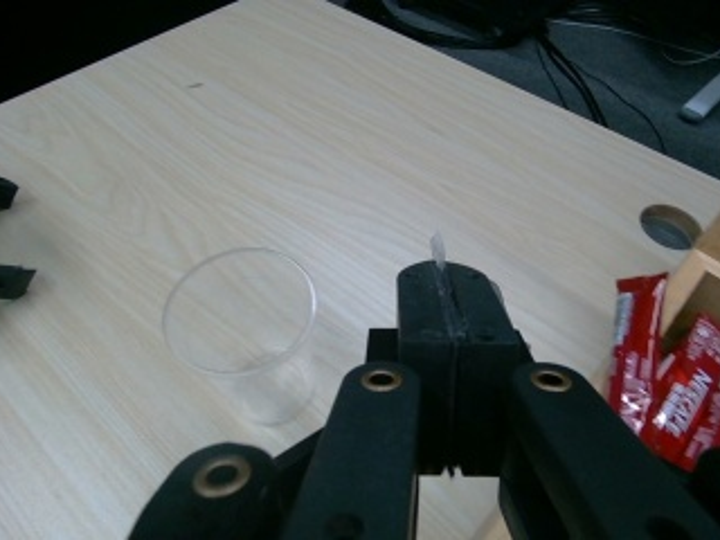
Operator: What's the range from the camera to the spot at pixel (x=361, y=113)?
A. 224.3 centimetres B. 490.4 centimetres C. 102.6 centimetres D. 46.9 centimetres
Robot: D
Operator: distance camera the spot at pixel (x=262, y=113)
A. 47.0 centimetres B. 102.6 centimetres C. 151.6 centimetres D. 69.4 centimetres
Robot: A
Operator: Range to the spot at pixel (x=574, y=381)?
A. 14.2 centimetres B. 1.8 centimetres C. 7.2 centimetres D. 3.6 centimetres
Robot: C
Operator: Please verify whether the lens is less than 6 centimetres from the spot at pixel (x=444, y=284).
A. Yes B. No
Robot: B
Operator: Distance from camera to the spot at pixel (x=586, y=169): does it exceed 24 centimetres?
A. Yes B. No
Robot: A
